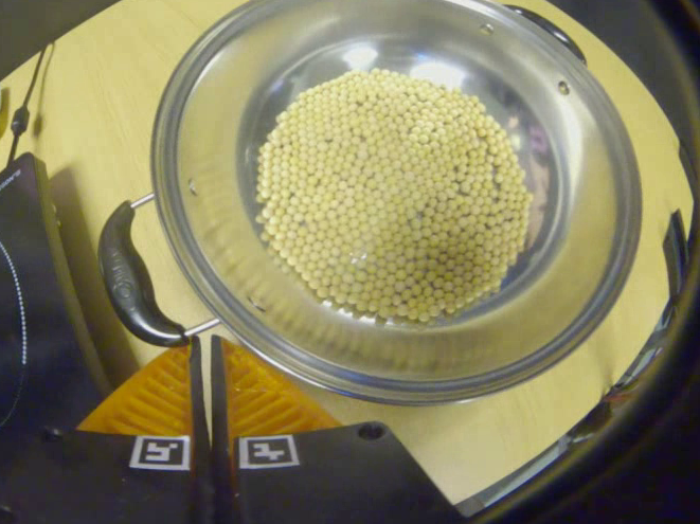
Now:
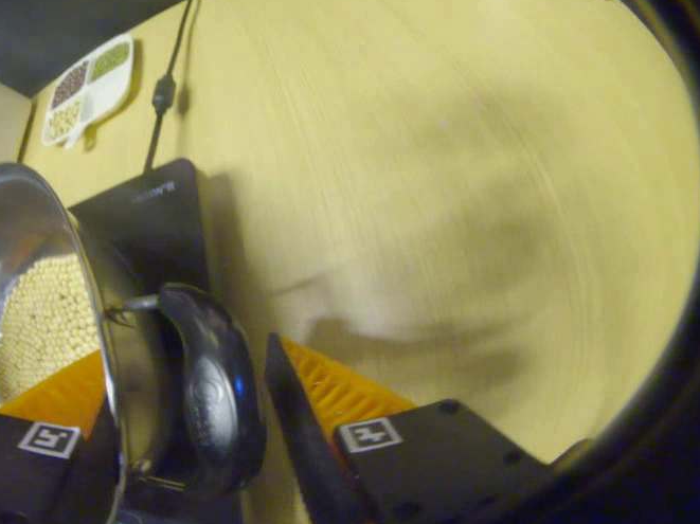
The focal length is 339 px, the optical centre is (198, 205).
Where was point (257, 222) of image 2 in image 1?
[94, 196]
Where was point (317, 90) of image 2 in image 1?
[131, 93]
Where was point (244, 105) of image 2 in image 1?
[80, 117]
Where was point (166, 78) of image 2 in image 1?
[22, 109]
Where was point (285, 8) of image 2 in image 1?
[113, 41]
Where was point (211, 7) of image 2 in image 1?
[61, 50]
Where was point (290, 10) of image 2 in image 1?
[117, 41]
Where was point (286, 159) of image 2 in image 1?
[110, 146]
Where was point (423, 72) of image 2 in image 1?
hidden
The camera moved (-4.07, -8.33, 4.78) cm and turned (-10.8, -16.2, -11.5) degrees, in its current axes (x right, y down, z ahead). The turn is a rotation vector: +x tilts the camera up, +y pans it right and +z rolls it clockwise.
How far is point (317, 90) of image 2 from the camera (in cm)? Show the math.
Same point in image 1: (131, 93)
Lens distortion: too large to triangulate
Depth ≈ 24.0 cm
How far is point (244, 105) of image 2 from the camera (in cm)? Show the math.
Same point in image 1: (80, 117)
Lens distortion: too large to triangulate
Depth ≈ 27.4 cm
